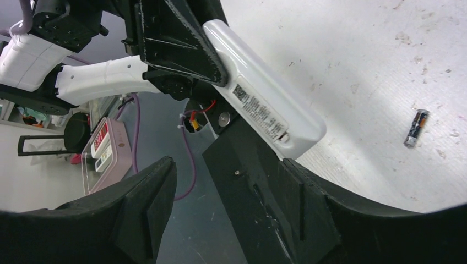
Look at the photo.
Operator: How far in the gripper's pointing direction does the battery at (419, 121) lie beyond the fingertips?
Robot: Roughly 3.7 in.
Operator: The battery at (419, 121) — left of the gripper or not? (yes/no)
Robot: No.
